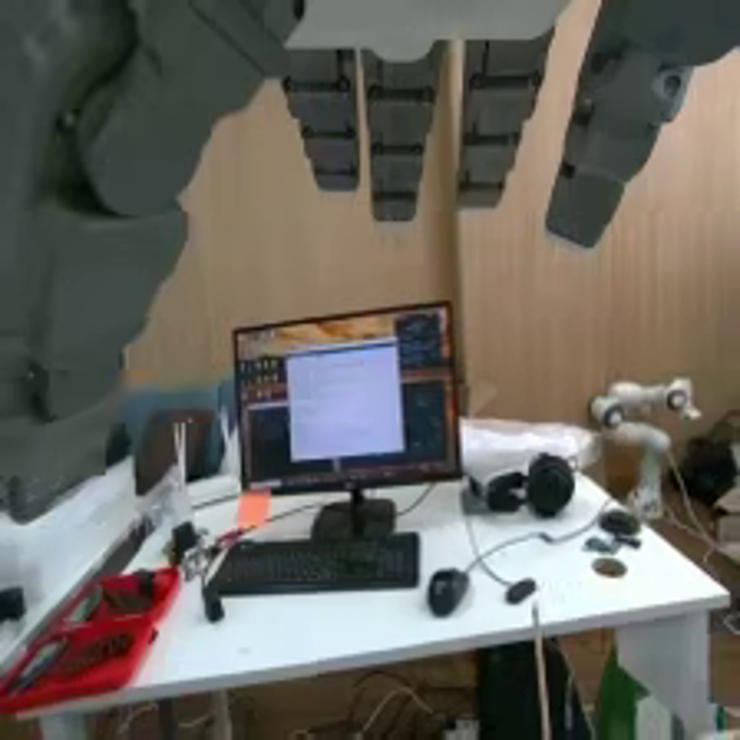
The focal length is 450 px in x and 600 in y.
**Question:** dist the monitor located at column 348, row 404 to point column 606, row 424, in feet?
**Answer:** 6.1 feet

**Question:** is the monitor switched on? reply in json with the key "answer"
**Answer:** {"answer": "yes"}

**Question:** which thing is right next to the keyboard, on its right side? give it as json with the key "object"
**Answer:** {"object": "computer mouse"}

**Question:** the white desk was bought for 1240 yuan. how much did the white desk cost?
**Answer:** 1240 yuan

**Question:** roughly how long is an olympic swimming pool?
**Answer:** an olympic swimming pool is 50 metres long.

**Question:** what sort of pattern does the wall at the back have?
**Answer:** it has a light brown wood-grain pattern.

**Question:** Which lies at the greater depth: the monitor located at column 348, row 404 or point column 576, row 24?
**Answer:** Point column 576, row 24, I'd say.

